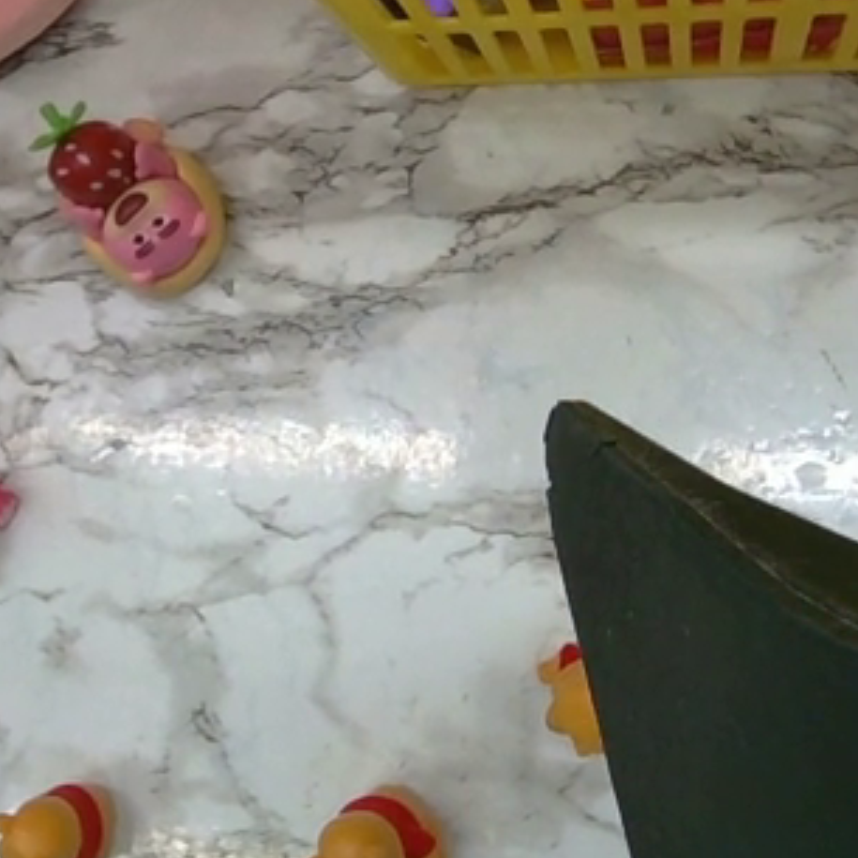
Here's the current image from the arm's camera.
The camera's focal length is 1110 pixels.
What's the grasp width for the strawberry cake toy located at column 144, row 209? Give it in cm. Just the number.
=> 4.3
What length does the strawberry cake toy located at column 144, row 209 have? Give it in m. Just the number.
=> 0.084
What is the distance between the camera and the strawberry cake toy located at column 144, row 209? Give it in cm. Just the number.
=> 38.4
